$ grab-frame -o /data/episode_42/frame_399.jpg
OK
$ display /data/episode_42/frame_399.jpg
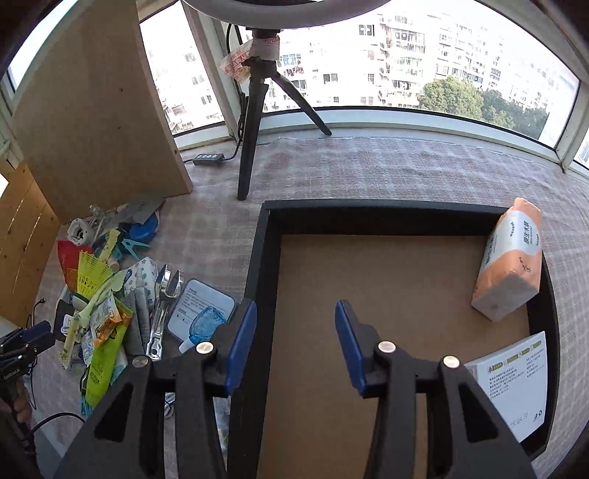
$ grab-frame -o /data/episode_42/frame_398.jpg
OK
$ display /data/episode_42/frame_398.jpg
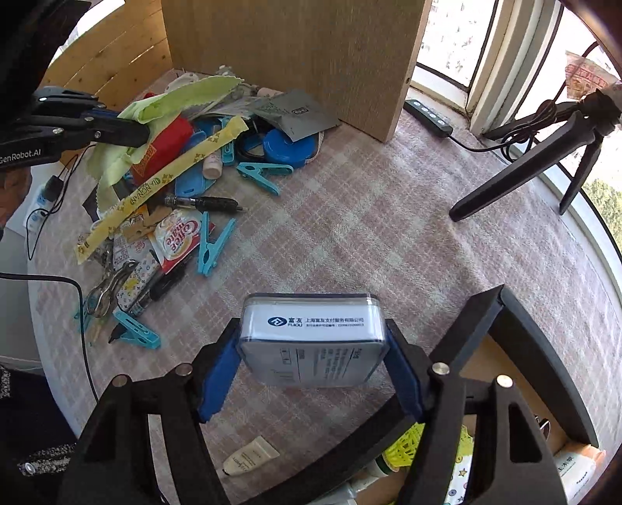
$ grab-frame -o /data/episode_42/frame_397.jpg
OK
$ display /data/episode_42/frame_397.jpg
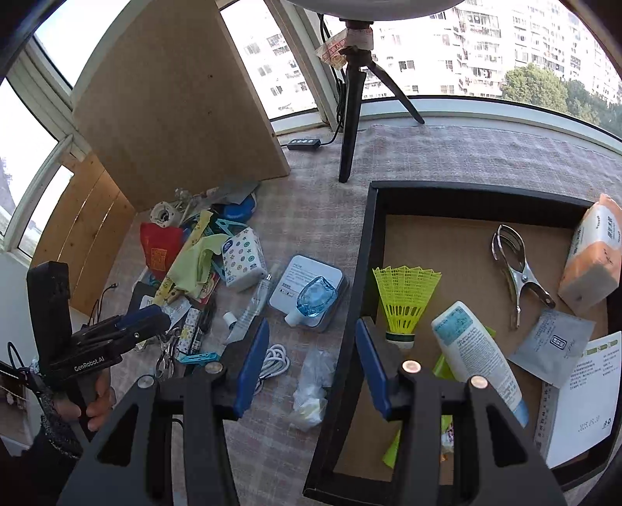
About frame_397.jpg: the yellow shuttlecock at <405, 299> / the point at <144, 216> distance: 26.8 inches.
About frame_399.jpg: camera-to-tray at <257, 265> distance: 7.9 inches.
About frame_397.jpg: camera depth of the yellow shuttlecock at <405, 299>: 7.5 inches.
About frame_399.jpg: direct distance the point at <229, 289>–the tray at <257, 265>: 2.6 inches.
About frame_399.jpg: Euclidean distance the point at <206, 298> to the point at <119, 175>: 11.7 inches.
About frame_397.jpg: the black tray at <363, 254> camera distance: 8.5 inches.
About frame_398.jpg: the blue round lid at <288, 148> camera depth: 9.1 inches.
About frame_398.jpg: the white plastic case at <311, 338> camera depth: 3.7 inches.
